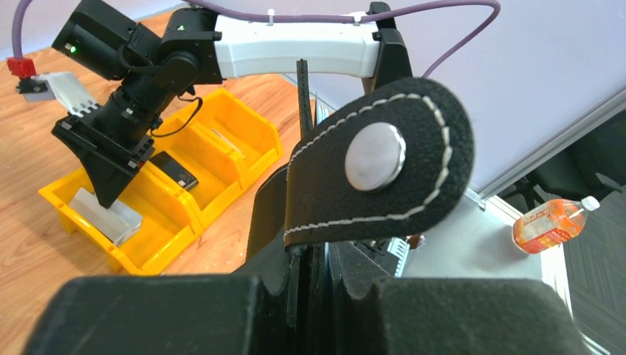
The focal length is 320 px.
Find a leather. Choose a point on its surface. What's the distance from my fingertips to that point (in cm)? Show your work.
Where the fingertips would meet: pixel (317, 220), depth ≈ 14.9 cm
Leather: pixel (333, 214), depth ≈ 6.0 cm
Forward = object depth - fingertip depth = 6.0 - 14.9 = -8.9 cm
Right of the fingertips ≈ 0.3 cm
Down from the fingertips ≈ -1.2 cm
Straight-line distance = √(forward² + right² + down²) = √((-8.9)² + 0.3² + (-1.2)²) = 9.0 cm
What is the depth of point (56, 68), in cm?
61.2
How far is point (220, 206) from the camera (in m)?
0.542
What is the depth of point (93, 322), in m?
0.031
